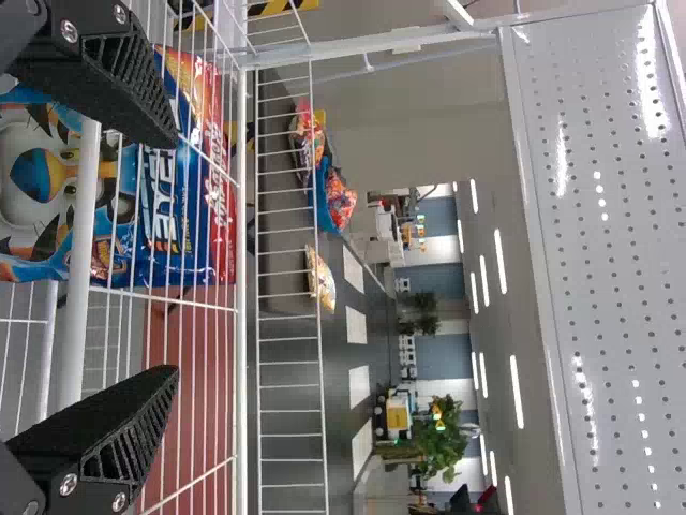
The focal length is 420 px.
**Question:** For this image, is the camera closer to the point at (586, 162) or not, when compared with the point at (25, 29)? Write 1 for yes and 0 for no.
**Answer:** 0

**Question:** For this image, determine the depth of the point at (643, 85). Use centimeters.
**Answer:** 47.2 centimeters

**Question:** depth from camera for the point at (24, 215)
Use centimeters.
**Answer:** 42.3 centimeters

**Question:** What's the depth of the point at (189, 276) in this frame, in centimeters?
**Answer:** 48.5 centimeters

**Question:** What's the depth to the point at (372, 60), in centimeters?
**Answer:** 177.0 centimeters

